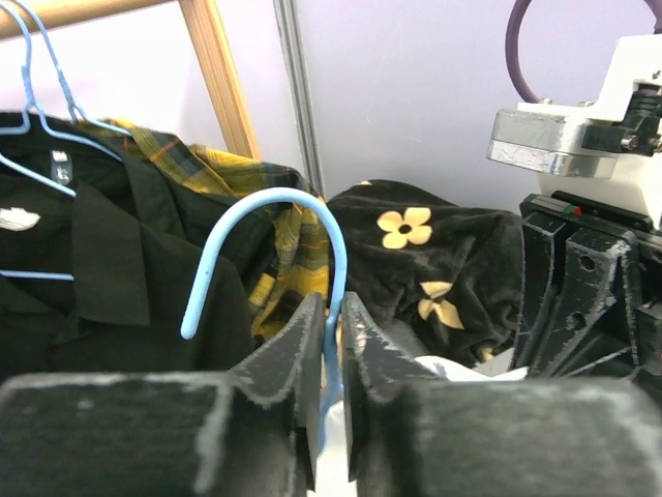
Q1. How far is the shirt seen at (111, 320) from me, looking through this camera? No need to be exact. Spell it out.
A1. thirty-four centimetres

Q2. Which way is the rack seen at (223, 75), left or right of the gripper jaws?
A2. left

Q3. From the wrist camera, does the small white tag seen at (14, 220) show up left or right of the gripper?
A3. left

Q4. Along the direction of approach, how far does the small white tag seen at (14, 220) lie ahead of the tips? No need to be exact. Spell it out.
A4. sixteen centimetres

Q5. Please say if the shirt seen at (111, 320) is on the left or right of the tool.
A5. left

